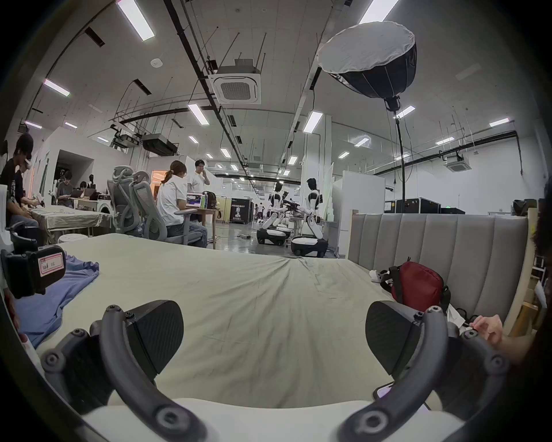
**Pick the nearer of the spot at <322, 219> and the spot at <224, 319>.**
the spot at <224, 319>

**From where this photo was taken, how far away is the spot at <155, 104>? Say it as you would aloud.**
four hundred thirty-seven centimetres

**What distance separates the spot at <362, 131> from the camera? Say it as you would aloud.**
six hundred twenty-two centimetres

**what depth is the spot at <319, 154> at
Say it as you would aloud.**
five hundred ninety-eight centimetres

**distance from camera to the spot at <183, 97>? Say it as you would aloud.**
four hundred thirty centimetres

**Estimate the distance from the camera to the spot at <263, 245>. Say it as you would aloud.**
three hundred eighty-nine centimetres

